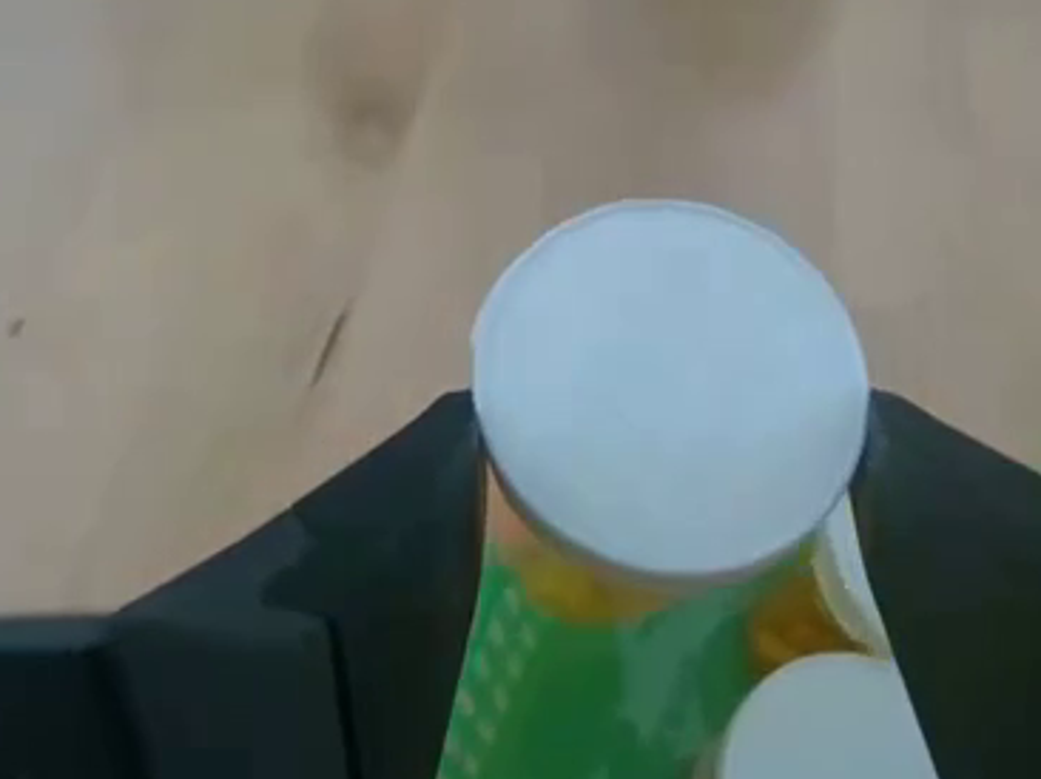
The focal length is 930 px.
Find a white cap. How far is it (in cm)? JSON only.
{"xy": [669, 376], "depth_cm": 10.4}
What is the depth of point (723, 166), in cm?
30.4
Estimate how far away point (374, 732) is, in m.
0.07
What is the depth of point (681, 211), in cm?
11.5
